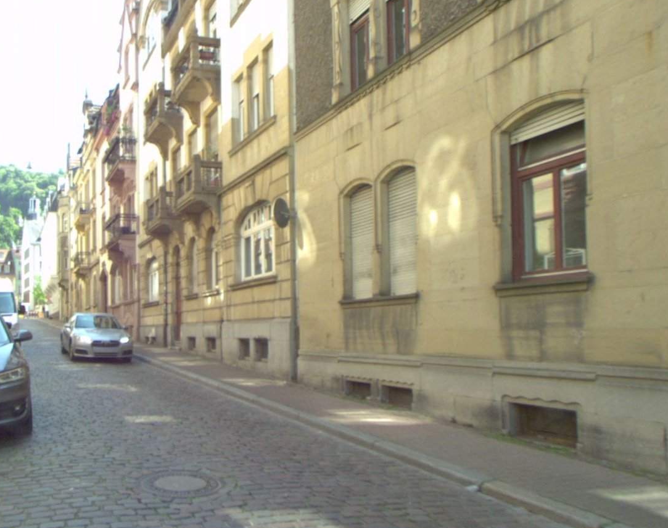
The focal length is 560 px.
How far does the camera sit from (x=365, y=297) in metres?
9.94

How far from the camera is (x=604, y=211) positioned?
6.50m

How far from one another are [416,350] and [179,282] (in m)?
12.7

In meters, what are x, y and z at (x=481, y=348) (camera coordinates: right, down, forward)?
(1.62, 1.04, 7.63)

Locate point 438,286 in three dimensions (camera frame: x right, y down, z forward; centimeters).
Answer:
(124, 32, 828)

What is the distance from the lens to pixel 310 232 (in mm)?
11124

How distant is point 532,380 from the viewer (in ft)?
23.0

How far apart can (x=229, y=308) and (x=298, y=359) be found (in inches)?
149

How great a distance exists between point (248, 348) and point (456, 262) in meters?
6.89

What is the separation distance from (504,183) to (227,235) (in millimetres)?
8423

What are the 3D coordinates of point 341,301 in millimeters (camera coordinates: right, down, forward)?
(13, 649, 10183)

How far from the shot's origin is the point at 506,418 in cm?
723

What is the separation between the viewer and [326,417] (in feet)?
28.0

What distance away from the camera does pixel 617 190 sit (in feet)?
21.1

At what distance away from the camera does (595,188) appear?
21.7 feet

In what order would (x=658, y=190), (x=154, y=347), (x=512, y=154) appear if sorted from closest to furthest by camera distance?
(x=658, y=190) < (x=512, y=154) < (x=154, y=347)

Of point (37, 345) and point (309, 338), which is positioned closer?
point (309, 338)

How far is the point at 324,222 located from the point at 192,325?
815cm

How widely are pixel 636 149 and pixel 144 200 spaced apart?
773 inches

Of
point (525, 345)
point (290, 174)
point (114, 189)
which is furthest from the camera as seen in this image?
point (114, 189)

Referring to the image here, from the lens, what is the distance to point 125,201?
1022 inches

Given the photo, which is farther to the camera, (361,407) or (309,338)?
(309,338)
